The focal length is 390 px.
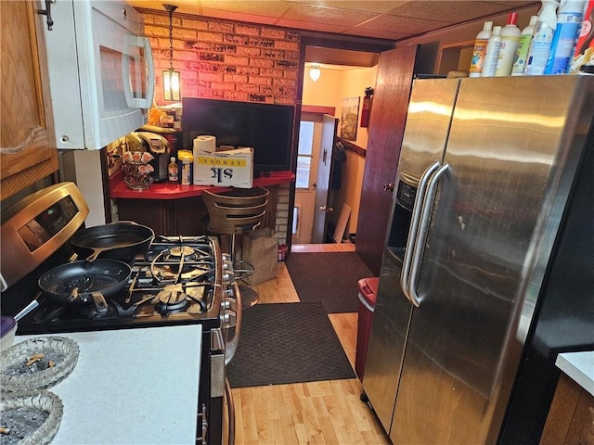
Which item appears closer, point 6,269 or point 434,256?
point 6,269

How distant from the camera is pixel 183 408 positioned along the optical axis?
88 cm

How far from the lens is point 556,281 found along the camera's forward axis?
3.78 feet

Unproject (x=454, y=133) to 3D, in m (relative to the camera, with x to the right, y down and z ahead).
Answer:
(0.57, -0.32, 1.42)

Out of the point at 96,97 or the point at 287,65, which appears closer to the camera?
the point at 96,97

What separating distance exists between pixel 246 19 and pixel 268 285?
2210mm

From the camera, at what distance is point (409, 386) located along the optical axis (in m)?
1.72

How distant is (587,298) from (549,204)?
37 centimetres

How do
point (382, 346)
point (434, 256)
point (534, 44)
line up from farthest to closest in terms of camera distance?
point (382, 346)
point (434, 256)
point (534, 44)

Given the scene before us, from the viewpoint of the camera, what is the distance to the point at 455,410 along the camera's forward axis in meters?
1.44

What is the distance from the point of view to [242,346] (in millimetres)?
2578

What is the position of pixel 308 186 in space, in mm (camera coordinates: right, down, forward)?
(193, -595, 6516)

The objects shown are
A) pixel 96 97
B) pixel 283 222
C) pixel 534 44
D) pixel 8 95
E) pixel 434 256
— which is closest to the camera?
pixel 8 95

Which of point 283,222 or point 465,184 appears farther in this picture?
point 283,222

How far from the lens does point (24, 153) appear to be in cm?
79

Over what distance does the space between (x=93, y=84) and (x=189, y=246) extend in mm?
972

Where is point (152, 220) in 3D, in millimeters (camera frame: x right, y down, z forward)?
(-1103, -18, 2990)

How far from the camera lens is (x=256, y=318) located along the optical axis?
2.90 m

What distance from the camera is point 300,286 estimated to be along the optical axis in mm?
3492

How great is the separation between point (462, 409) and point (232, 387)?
1.28m

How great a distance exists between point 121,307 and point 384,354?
128cm

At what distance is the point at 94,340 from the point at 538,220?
51.3 inches

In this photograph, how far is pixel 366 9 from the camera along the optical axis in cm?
254
